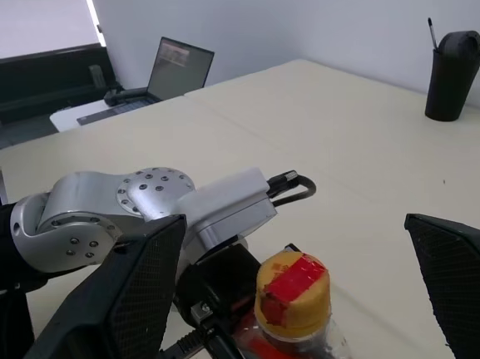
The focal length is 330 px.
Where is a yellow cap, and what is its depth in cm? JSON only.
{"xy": [293, 298], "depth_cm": 12.4}
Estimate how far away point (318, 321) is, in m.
0.132
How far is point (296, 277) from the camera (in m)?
0.130
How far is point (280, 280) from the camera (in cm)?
12.9
